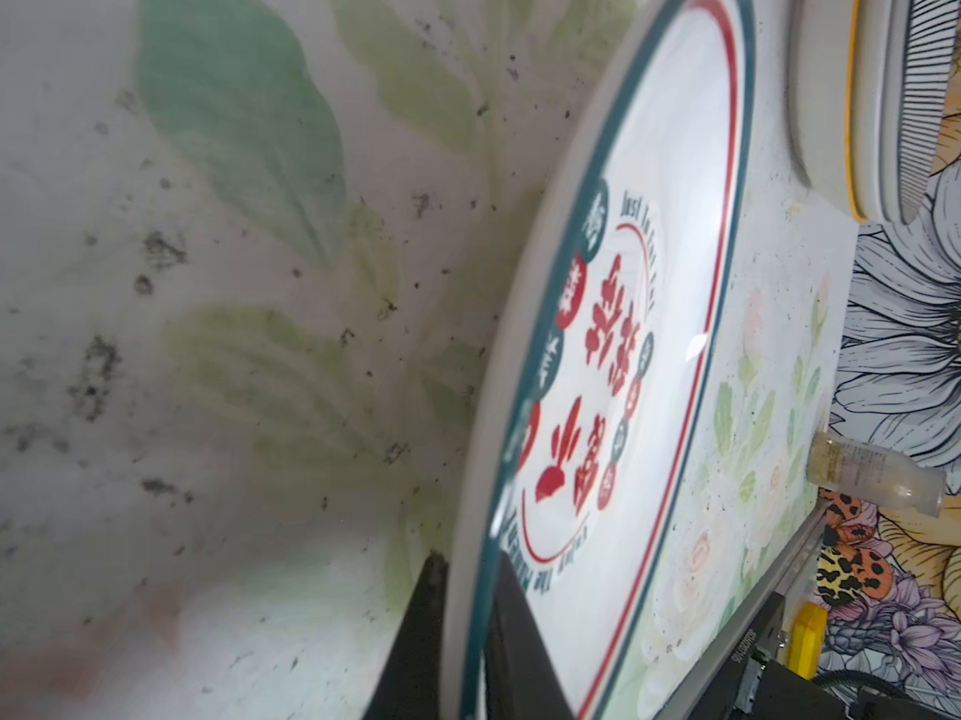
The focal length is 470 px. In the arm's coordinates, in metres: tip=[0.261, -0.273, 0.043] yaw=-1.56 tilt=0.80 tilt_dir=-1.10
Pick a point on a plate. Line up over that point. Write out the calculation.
Plate: pixel (606, 336)
Where the gripper would land: (382, 521)
Error right in the picture ~ 0.077 m
Error up in the picture ~ 0.035 m
Picture right, in the arm's axes = (cos(yaw), sin(yaw)) = (cos(-1.56), sin(-1.56)) = (0.011, -1.000)
Picture up, in the arm's axes = (-sin(yaw), cos(yaw)) = (1.000, 0.011)
Move = error right * picture right + error up * picture up = 0.077 * (0.011, -1.000) + 0.035 * (1.000, 0.011) = (0.036, -0.077) m
Target = tip + move = (0.261, -0.273) + (0.036, -0.077) = (0.297, -0.350) m
Distance to move = sqrt(0.036**2 + (-0.077)**2) = 0.085 m
Lined up before moving (within 0.02 m)? 0.085 >= 0.02, so no
